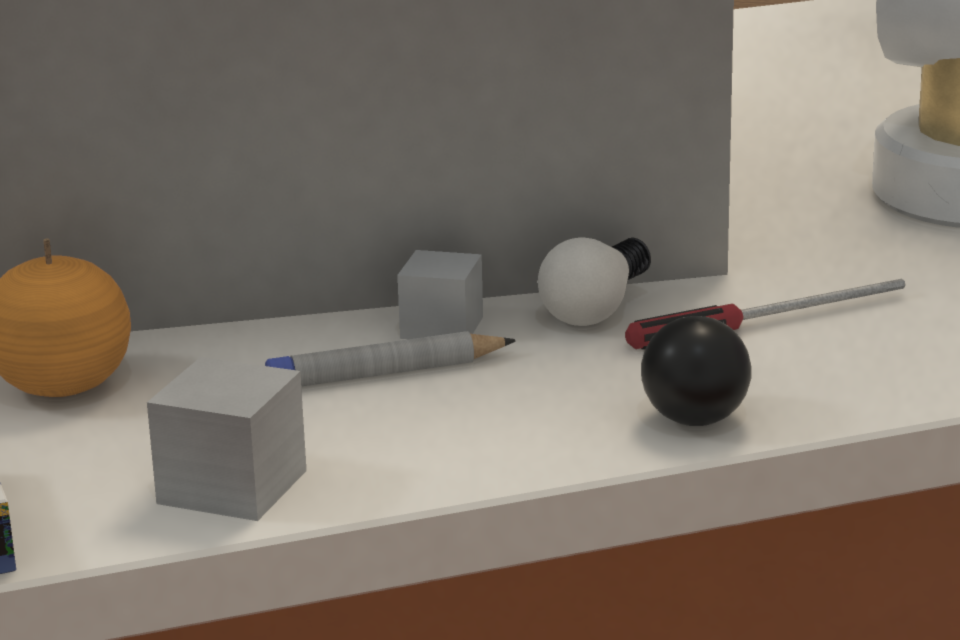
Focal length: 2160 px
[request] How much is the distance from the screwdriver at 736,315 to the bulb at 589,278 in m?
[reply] about 0.065 m
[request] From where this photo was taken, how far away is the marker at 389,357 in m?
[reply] about 0.887 m
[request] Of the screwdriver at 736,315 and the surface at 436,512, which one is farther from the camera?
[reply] the screwdriver at 736,315
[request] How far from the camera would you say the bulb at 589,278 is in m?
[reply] about 0.913 m
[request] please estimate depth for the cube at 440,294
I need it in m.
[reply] about 0.915 m
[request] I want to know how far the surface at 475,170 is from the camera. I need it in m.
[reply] about 0.943 m
